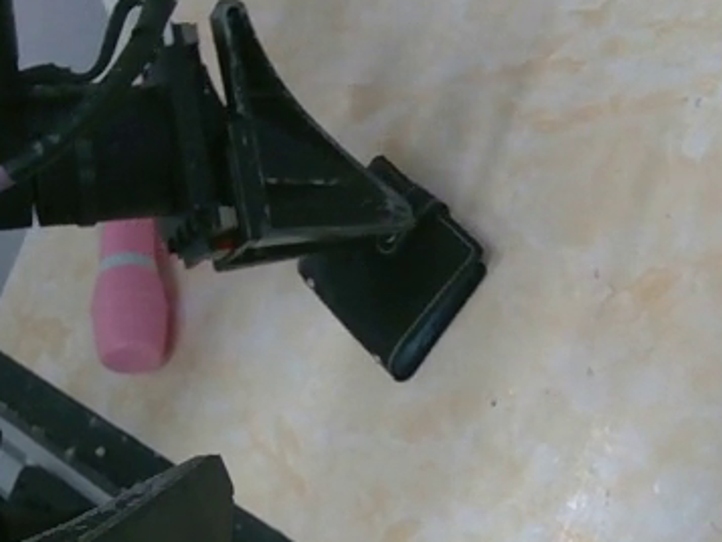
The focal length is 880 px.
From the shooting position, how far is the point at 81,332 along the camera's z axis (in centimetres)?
65.3

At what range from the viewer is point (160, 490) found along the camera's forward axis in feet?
0.410

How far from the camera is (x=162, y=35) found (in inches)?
15.11

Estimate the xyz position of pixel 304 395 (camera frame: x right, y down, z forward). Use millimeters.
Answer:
(-29, 68, 485)

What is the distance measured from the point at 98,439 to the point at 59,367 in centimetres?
7.9

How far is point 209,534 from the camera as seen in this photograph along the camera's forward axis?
13.9 centimetres

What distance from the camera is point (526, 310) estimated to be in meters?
0.404

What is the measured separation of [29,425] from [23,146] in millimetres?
369

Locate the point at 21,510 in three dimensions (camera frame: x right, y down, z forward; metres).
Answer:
(-0.202, 0.145, 0.555)

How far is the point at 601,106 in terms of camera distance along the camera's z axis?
41.4cm

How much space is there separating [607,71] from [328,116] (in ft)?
0.619

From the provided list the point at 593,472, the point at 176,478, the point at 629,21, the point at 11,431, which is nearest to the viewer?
the point at 176,478

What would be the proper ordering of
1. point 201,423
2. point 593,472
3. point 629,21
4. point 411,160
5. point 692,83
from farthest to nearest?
point 201,423 → point 411,160 → point 629,21 → point 692,83 → point 593,472

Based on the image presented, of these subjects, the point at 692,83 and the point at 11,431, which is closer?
the point at 692,83

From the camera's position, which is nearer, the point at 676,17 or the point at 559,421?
the point at 559,421

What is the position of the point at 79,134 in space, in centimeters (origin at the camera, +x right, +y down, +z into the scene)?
(-10.2, -5.0, 35.3)

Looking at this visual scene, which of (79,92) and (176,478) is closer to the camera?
(176,478)

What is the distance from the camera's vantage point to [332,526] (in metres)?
0.442

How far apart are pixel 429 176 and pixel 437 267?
0.221 ft

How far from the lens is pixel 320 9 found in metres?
0.589

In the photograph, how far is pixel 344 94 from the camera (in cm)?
54.6

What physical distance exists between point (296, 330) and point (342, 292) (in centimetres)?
5.5

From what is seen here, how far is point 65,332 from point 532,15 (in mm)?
405
